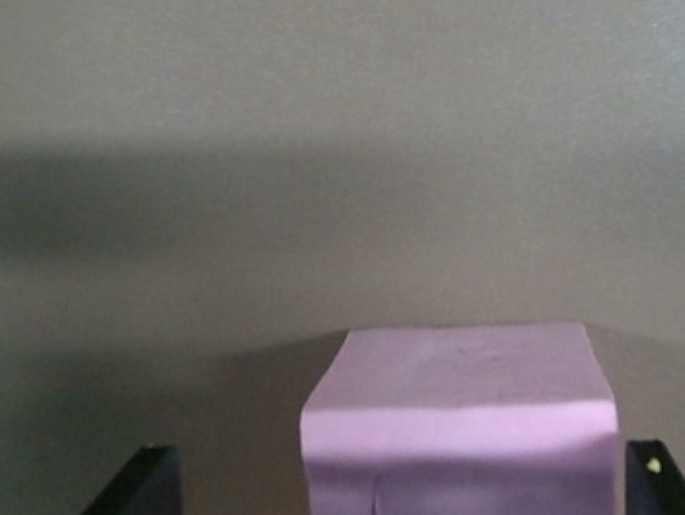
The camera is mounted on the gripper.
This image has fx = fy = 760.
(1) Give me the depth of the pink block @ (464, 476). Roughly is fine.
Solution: Approximately 0.15 metres
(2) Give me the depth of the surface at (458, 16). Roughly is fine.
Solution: Approximately 0.19 metres
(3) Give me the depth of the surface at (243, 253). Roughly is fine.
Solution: Approximately 0.21 metres
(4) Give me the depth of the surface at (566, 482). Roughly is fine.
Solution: Approximately 0.15 metres
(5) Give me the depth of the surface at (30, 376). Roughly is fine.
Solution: Approximately 0.23 metres
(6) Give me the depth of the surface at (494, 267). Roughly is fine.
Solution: Approximately 0.20 metres
